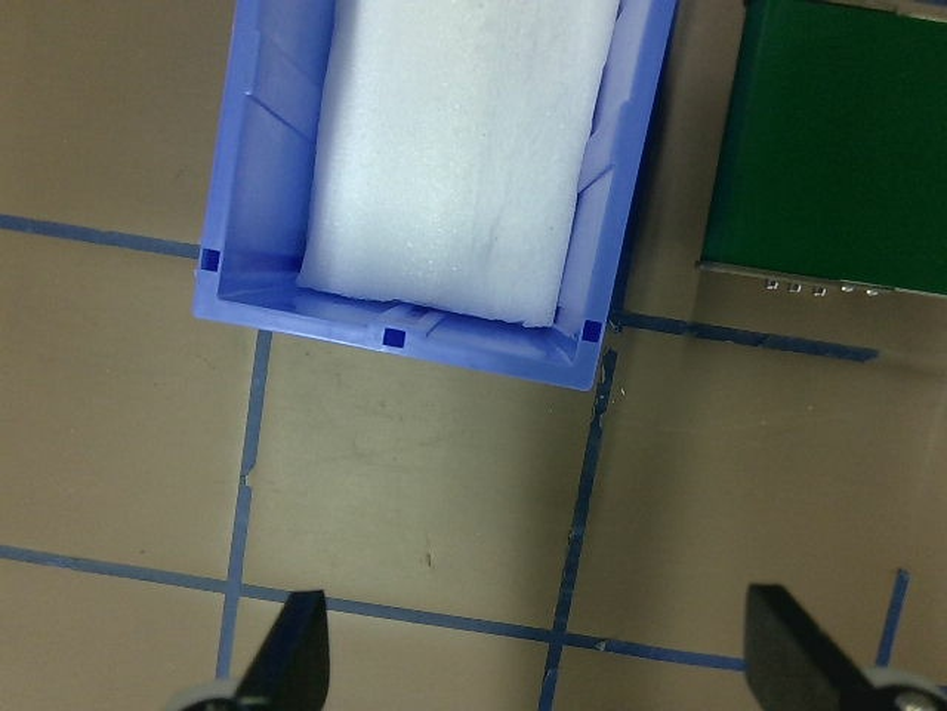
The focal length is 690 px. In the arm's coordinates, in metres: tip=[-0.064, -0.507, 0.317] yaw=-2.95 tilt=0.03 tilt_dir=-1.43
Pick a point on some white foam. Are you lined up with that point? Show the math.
White foam: pixel (459, 102)
Going straight down, the gripper lands at: (498, 403)
Gap right in the picture ≈ -0.020 m
Gap up in the picture ≈ 0.194 m
Picture right, in the arm's axes = (cos(yaw), sin(yaw)) = (cos(-2.95), sin(-2.95)) = (-0.982, -0.190)
Picture up, in the arm's axes = (-sin(yaw), cos(yaw)) = (0.190, -0.982)
Move = gap right × picture right + gap up × picture up = -0.020 × (-0.982, -0.190) + 0.194 × (0.190, -0.982) = (0.057, -0.187) m
Target = tip + move = (-0.064, -0.507) + (0.057, -0.187) = (-0.007, -0.694) m
Length of the move = √(0.057² + (-0.187)²) = 0.195 m
Lined up (within 0.02 m)? 0.195 ≥ 0.02, so no
